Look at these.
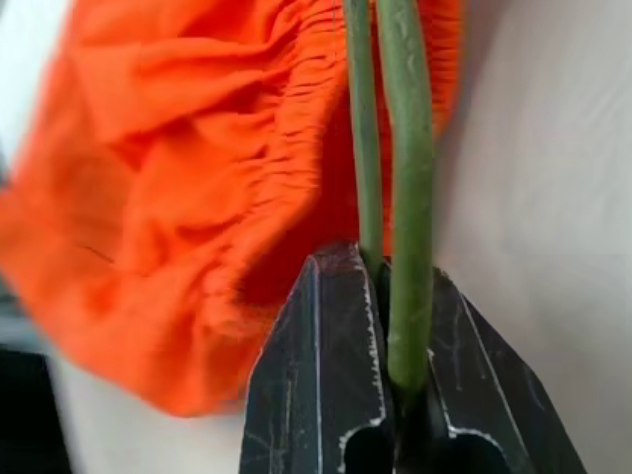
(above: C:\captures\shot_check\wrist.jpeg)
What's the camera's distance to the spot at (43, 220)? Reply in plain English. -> 27.0 cm or so.
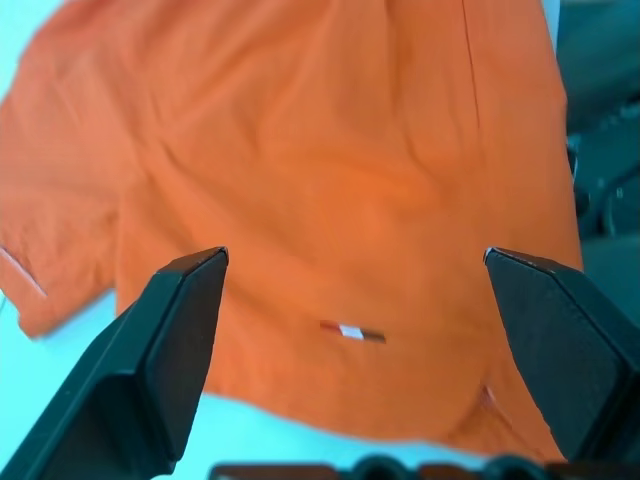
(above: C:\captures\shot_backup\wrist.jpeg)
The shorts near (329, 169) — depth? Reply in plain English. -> The depth is 22.4 cm.
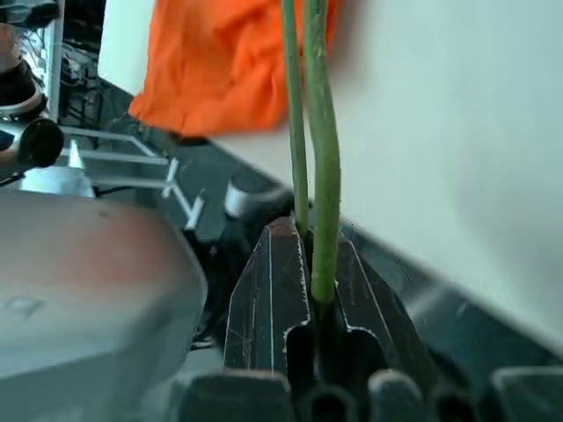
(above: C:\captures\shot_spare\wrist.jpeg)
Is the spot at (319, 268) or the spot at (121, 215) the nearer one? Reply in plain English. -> The spot at (319, 268) is closer.
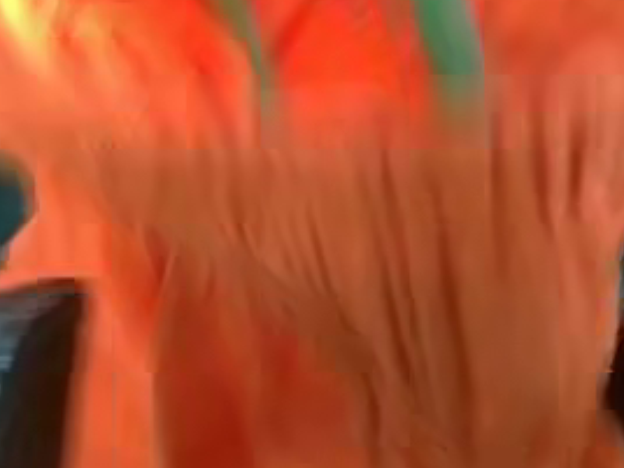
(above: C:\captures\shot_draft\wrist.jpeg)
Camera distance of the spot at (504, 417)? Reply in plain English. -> I'd estimate 8.0 cm.
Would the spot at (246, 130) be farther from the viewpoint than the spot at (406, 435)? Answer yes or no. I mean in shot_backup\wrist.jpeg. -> yes
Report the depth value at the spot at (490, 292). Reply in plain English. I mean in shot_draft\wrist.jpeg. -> It's about 7.4 cm away.
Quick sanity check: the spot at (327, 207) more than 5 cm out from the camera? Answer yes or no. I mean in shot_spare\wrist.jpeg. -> yes
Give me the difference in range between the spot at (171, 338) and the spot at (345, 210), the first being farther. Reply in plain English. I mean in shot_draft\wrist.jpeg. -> The spot at (171, 338) is farther by 3.0 cm.
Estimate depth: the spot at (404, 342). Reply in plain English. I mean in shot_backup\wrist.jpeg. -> Its depth is about 18.2 cm.
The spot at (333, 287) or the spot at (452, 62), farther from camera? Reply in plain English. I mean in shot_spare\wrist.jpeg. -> The spot at (452, 62) lies farther out.
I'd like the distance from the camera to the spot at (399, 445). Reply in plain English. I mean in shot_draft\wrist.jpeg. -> That's 8.2 cm.
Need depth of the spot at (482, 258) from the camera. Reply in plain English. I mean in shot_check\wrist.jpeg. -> Somewhere near 11.8 cm.
